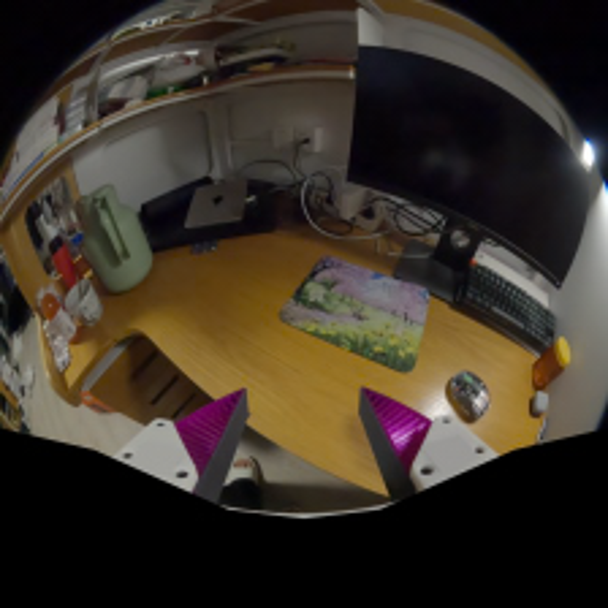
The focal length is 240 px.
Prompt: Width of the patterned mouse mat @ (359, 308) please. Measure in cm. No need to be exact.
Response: My estimate is 27 centimetres.

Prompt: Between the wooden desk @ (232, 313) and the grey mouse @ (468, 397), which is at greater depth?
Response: The wooden desk, I'd say.

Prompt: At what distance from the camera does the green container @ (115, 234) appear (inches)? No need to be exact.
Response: Looks like 13 inches.

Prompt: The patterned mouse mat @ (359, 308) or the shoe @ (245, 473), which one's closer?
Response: The patterned mouse mat is closer.

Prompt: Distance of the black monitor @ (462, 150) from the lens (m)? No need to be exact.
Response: It's roughly 0.27 metres from the lens.

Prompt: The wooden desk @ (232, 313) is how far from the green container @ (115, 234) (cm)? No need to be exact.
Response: Straight line: 30 centimetres.

